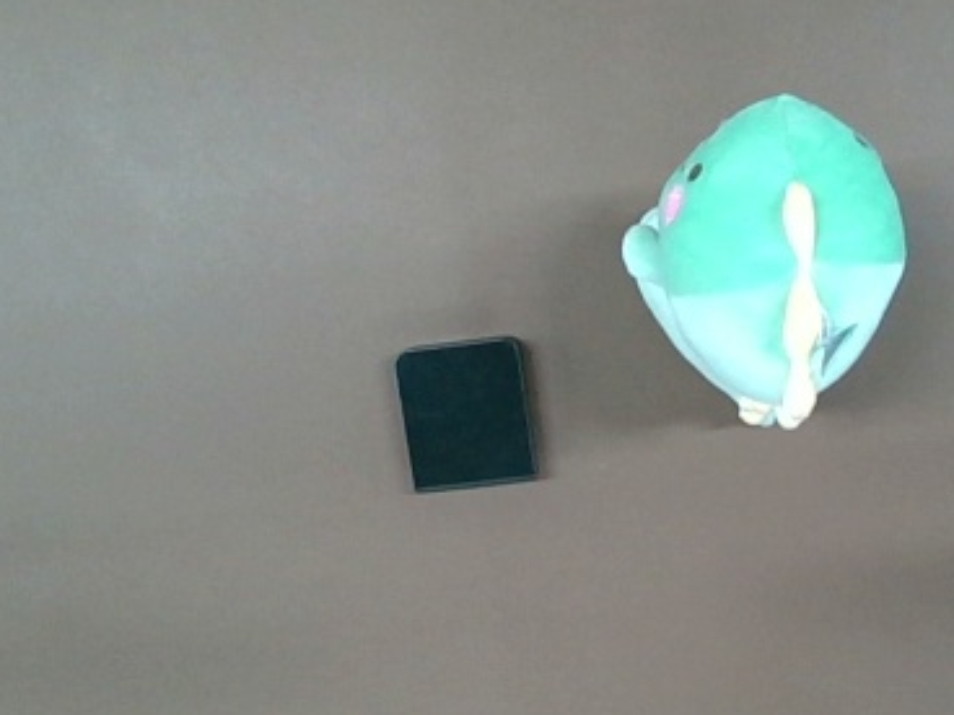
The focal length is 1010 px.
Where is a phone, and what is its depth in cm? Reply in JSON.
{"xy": [470, 410], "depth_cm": 58.3}
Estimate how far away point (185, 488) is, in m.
0.600
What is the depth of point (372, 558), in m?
0.605
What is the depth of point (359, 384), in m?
0.587
